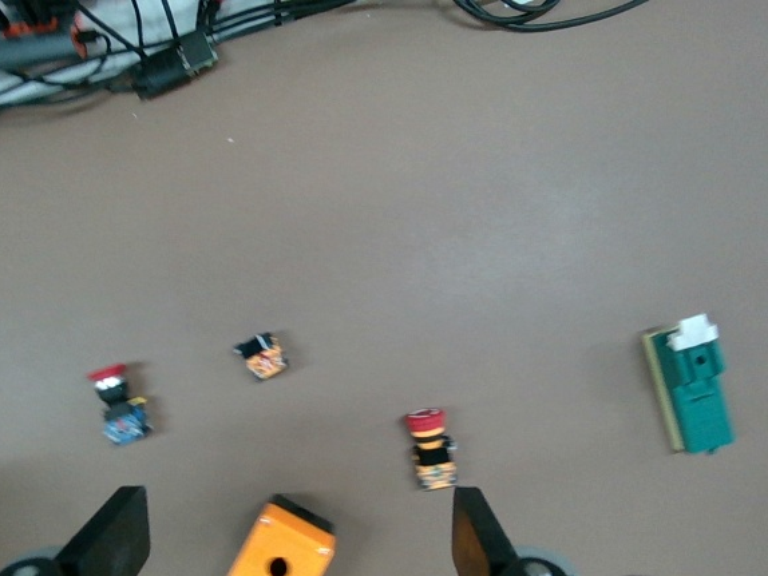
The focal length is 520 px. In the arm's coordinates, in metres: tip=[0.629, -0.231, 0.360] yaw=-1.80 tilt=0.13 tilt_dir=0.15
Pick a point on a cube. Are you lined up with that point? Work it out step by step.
Cube: pixel (280, 559)
Going straight down, the gripper lands at: (353, 400)
Error right in the image ≈ -0.068 m
Error up in the image ≈ -0.142 m
Image right, in the arm's axes = (cos(yaw), sin(yaw)) = (cos(-1.80), sin(-1.80)) = (-0.227, -0.974)
Image up, in the arm's axes = (-sin(yaw), cos(yaw)) = (0.974, -0.227)
Move = error right × image right + error up × image up = -0.068 × (-0.227, -0.974) + (-0.142) × (0.974, -0.227) = (-0.123, 0.098) m
New position = tip + move = (0.629, -0.231) + (-0.123, 0.098) = (0.506, -0.133) m
Length of the move = √((-0.123)² + 0.098²) = 0.157 m
Lined up (within 0.02 m)? 0.157 ≥ 0.02, so no
